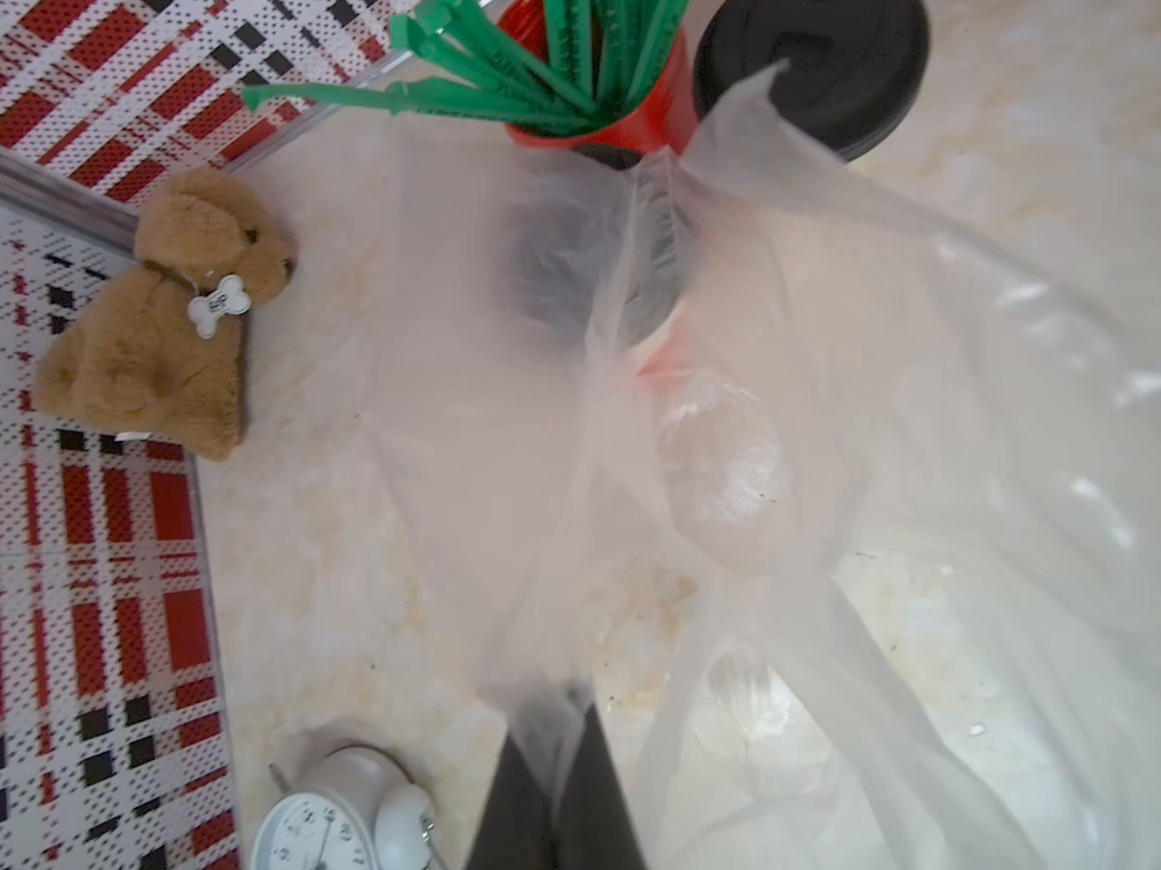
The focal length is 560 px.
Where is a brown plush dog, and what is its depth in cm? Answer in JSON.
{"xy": [155, 324], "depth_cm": 44.4}
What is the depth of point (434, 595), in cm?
42.3
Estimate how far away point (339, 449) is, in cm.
48.2
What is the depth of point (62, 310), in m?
0.542
